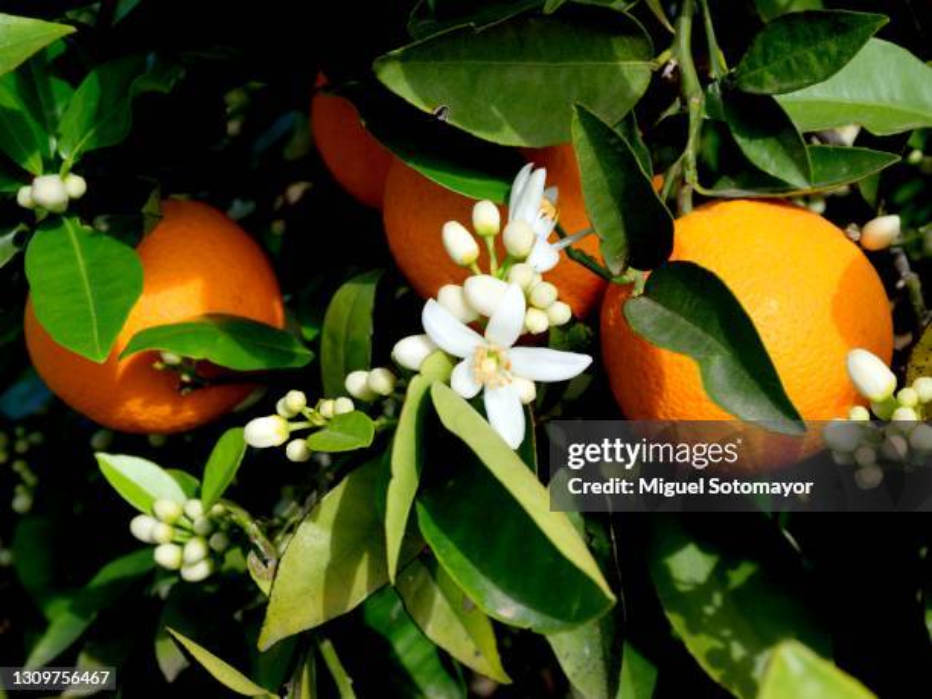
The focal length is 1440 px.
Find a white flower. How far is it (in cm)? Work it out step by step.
Location: (498, 361)
Edge pixels: (427, 302), (529, 392)
Size in pixels = sqrt((529 - 427)^2 + (392 - 302)^2) = 136 px
True size ≈ 3.3 cm
Distance = focal length * true size / size in pixels = 1440 * 3.3 / 136 = 34.9 cm
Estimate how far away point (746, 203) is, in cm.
38.4
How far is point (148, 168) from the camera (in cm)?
47.5
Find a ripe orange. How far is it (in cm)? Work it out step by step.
Location: (775, 296)
Edge pixels: (605, 363), (876, 274)
Size in pixels = sqrt((876 - 605)^2 + (363 - 274)^2) = 285 px
True size ≈ 7.2 cm
Distance = focal length * true size / size in pixels = 1440 * 7.2 / 285 = 36.4 cm
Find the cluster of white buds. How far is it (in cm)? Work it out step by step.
Location: (294, 422)
Edge pixels: (247, 443), (351, 399)
Size in pixels = sqrt((351 - 247)^2 + (443 - 399)^2) = 113 px
True size ≈ 3.0 cm
Distance = focal length * true size / size in pixels = 1440 * 3.0 / 113 = 38.2 cm
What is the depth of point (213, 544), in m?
0.432
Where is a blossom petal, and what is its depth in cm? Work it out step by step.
Location: (547, 363)
Edge pixels: (509, 358), (591, 363)
Size in pixels = sqrt((591 - 509)^2 + (363 - 358)^2) = 82 px
True size ≈ 2.1 cm
Distance = focal length * true size / size in pixels = 1440 * 2.1 / 82 = 36.9 cm
